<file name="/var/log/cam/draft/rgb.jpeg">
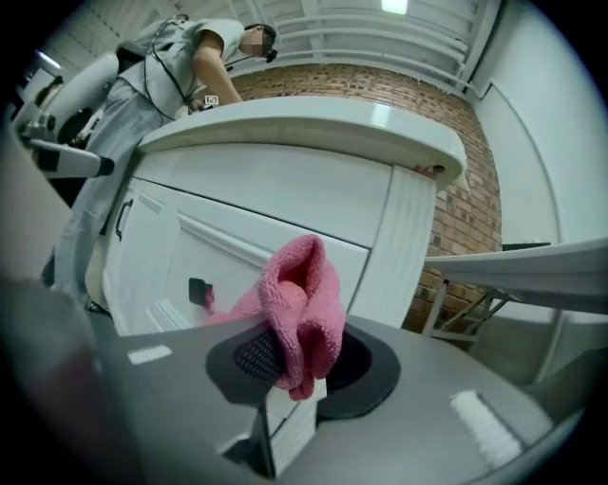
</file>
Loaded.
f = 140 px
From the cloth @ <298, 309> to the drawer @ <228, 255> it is one hundred six millimetres.
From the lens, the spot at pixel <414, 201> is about one hundred fifteen millimetres away.
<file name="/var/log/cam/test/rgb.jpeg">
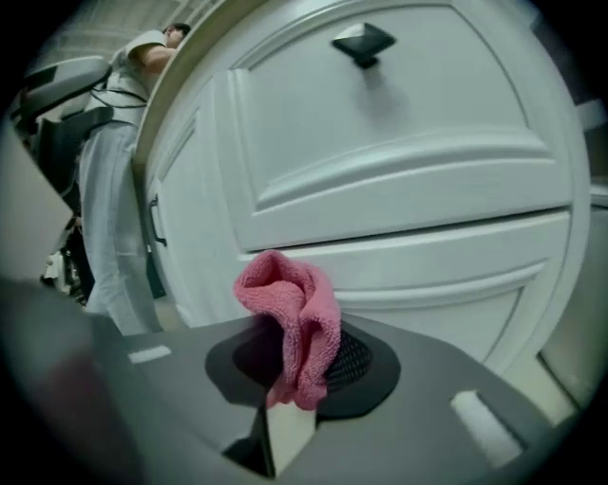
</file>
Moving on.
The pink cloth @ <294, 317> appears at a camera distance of seventy-six millimetres.
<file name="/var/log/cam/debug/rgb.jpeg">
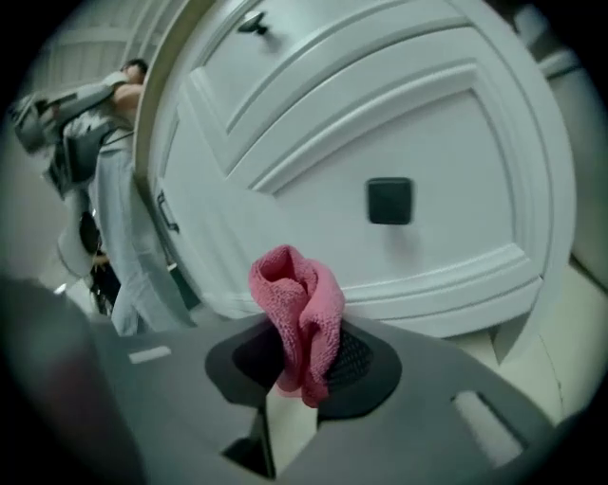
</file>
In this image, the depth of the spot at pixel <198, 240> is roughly two hundred sixty-eight millimetres.
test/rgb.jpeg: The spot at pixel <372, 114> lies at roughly sixty-three millimetres from the camera.
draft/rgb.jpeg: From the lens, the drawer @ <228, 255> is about one hundred forty-six millimetres away.
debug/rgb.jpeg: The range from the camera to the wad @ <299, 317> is seventy-nine millimetres.
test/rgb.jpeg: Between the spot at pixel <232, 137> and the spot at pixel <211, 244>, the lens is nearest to the spot at pixel <232, 137>.
